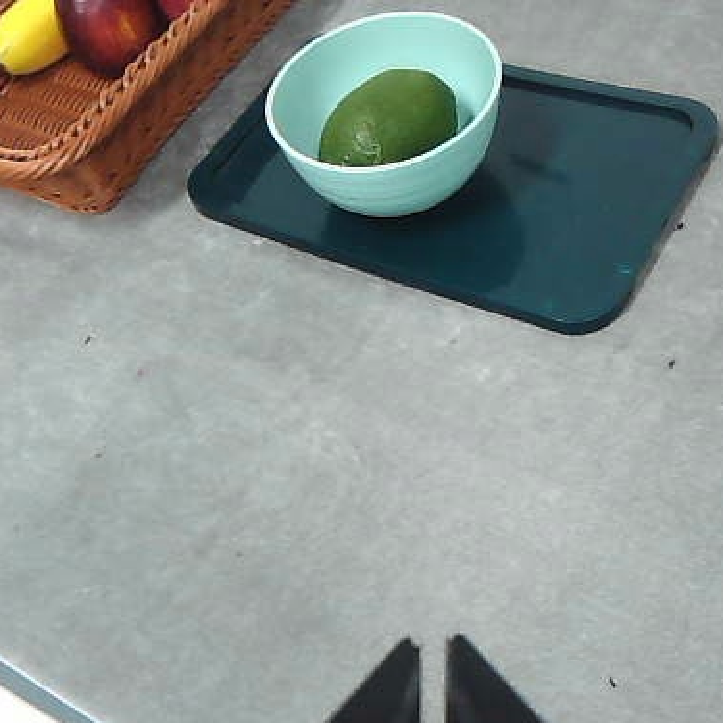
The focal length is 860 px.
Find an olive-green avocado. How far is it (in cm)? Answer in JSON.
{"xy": [391, 114], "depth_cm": 43.3}
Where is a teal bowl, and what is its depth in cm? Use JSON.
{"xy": [387, 183], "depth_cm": 41.5}
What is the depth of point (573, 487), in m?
0.373
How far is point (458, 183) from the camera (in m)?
0.441
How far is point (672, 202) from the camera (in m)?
0.436
